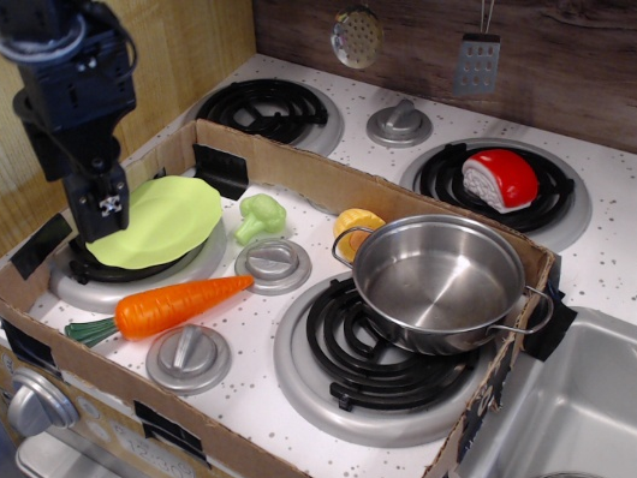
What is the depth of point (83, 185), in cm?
35.2
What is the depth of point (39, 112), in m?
0.35
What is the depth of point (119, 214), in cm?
39.0
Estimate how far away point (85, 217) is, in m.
0.37
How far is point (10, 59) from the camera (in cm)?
31.9
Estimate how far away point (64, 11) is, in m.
0.32
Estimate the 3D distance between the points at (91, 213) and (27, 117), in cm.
7.0
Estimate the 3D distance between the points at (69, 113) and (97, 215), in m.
0.06
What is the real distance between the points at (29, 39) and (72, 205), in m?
0.08
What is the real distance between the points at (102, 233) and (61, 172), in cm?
6.0
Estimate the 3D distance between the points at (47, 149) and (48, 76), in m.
0.09
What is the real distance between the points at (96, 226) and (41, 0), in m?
0.12
